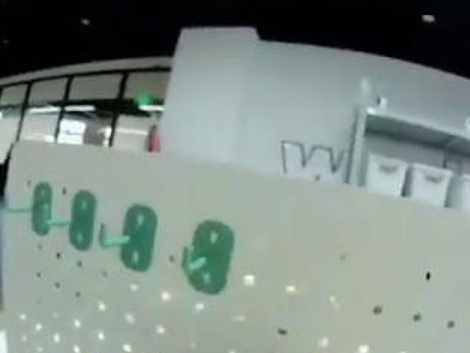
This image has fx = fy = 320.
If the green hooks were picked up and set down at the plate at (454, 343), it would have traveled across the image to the right.
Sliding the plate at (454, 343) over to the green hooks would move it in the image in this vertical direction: up.
